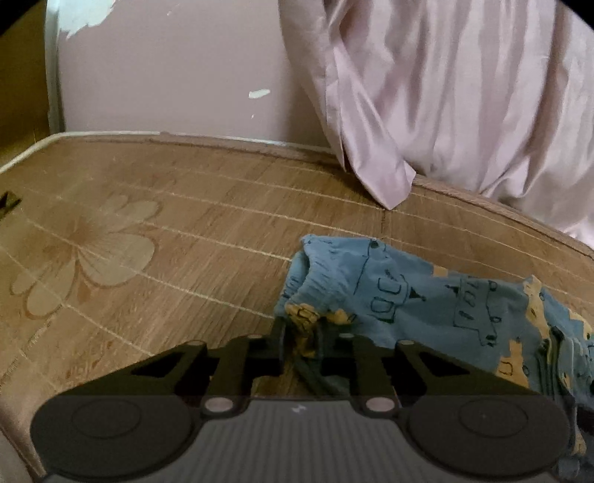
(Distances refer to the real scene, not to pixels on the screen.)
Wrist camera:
As the crow flies, the point at column 202, row 29 to the point at column 121, row 208 is 37.7 cm.
The point at column 454, row 235 lies at roughly 30.3 cm from the camera.
The point at column 484, row 211 appears at a camera distance of 37.2 cm.
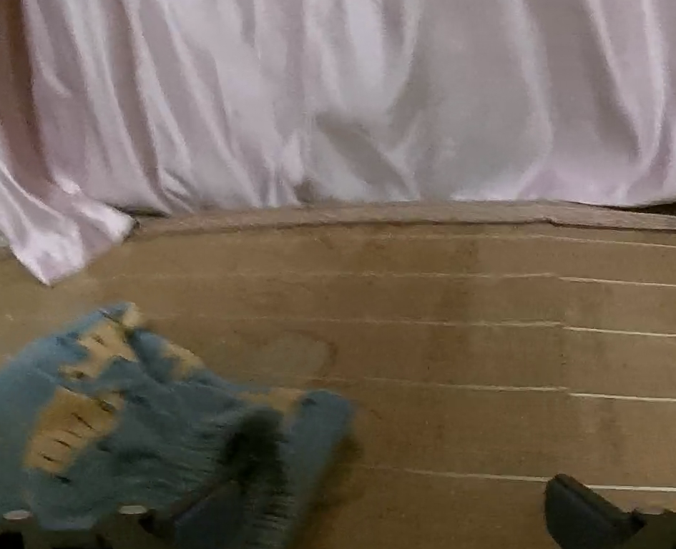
As the crow flies, the point at column 485, row 532 to the point at column 127, row 279 is 40.2 cm.
The point at column 507, row 369 lies at roughly 27.2 cm from the camera.
The point at column 322, row 119 appears at a camera distance of 49.5 cm.
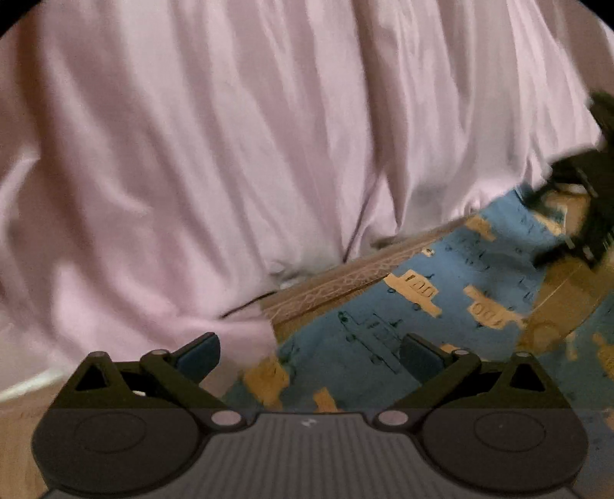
As the crow flies, the point at column 216, row 280 to the point at column 350, row 161 is 21.1 cm.
The point at column 350, row 161 lies at roughly 31.7 cm from the camera.
The point at column 490, row 68 appears at a camera distance of 30.2 cm.
